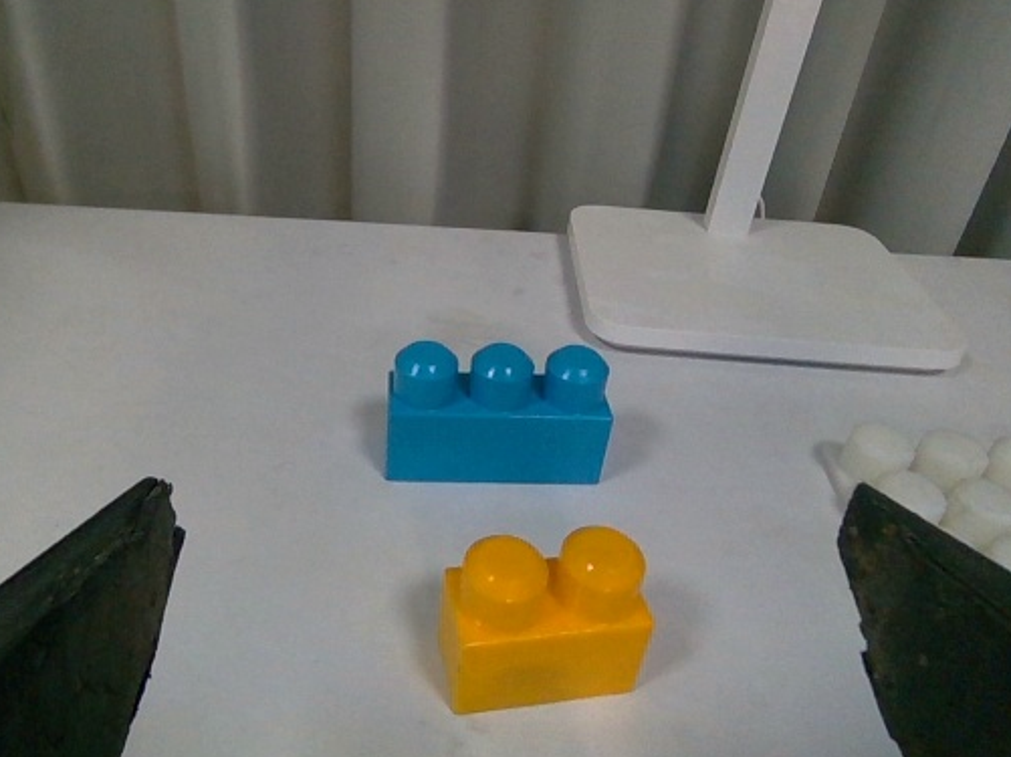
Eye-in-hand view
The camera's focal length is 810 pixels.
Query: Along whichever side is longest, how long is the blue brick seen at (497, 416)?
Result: 9.5 cm
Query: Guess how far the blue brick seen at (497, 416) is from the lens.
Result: 33.8 cm
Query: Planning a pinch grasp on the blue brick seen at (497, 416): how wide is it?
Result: 6.2 cm
